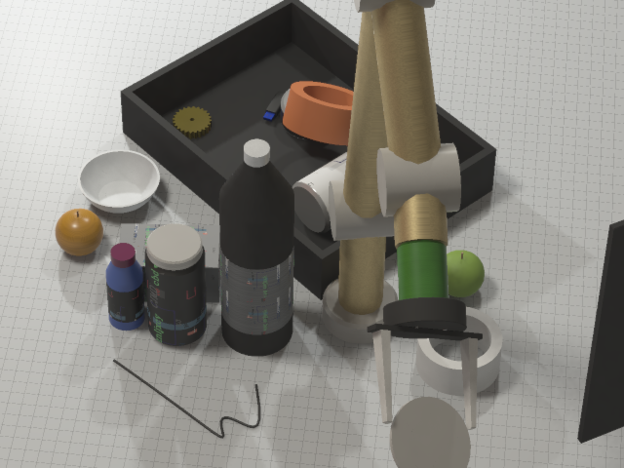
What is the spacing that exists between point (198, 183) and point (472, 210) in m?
0.357

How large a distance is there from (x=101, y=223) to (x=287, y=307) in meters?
0.295

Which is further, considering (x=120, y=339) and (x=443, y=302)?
(x=120, y=339)

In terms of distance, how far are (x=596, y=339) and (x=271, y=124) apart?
811 mm

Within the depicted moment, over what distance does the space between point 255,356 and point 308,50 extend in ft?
1.817

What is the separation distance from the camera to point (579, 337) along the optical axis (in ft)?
9.567

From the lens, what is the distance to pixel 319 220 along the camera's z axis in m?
2.999

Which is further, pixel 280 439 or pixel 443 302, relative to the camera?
pixel 280 439

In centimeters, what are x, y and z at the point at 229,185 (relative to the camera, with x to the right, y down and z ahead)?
(-9.5, -5.6, 273.0)

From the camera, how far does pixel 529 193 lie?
309.0 centimetres

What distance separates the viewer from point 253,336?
9.387 feet

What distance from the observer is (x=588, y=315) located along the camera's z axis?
2942 mm

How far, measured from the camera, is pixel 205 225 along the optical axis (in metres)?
2.950

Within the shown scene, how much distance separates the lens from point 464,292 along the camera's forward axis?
2.932 meters

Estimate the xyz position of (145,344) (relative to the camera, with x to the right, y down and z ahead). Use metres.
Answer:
(-0.204, 0.136, 2.898)

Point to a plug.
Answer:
[274, 107]

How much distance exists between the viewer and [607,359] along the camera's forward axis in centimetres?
252.1

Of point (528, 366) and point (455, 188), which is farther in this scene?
point (528, 366)
